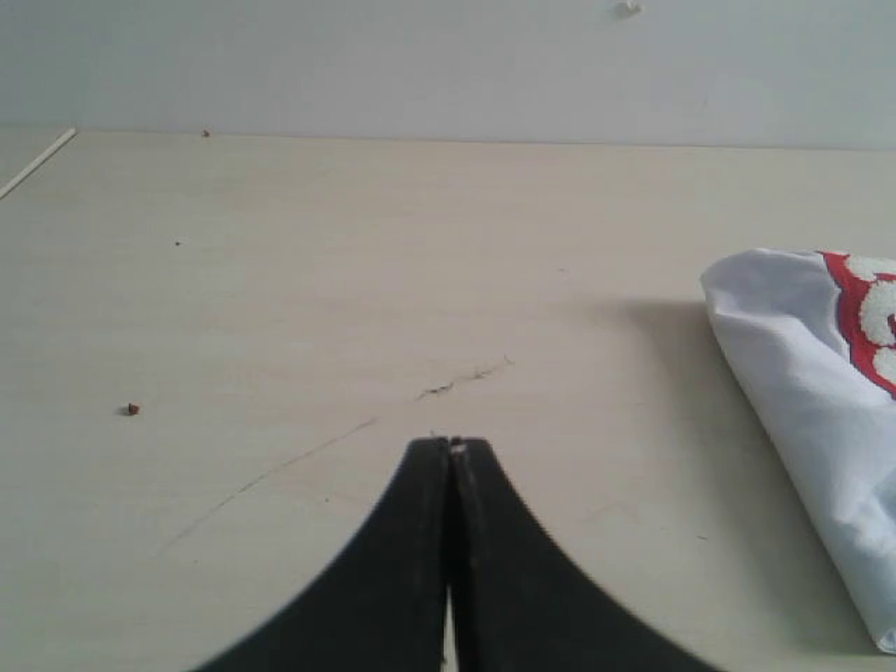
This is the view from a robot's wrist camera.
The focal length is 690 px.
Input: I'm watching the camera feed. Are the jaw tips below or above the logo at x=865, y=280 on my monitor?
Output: below
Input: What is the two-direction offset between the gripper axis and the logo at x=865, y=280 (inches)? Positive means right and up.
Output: (9.3, -2.1)
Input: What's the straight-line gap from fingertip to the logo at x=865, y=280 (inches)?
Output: 14.3
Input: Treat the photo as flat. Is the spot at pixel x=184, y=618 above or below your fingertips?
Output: below
